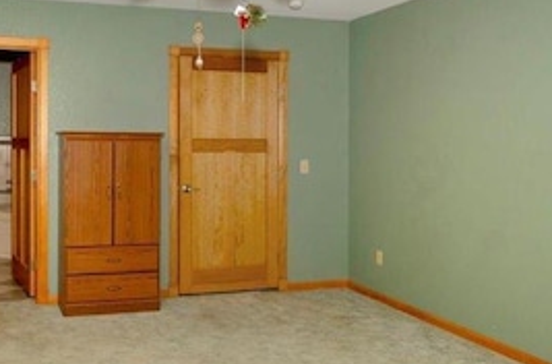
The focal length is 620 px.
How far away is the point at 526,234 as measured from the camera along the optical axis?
169 inches

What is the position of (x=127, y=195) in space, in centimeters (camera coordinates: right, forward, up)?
(-120, 481, -11)

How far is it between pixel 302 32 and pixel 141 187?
2.16m

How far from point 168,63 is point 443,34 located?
2193mm

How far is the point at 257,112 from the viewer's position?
223 inches

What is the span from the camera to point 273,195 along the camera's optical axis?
5.76 meters

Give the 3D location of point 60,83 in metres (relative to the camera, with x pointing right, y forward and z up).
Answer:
(-1.80, 4.86, 0.82)

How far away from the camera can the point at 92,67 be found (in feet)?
16.3

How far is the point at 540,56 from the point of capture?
13.6 ft

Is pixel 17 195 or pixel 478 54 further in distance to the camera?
pixel 17 195

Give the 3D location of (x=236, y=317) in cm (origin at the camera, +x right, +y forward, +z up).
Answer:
(-34, 489, -105)

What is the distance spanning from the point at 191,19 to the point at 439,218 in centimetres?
259

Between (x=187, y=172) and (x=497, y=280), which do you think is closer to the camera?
(x=497, y=280)

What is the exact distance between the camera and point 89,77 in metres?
4.97

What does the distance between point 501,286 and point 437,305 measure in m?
0.66

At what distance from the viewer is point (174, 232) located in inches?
211

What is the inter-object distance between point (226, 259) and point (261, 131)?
1.21m

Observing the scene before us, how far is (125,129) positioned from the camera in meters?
5.15

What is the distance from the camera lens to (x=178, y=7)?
5.17m

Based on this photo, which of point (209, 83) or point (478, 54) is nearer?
point (478, 54)

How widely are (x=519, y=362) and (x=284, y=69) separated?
2.94m
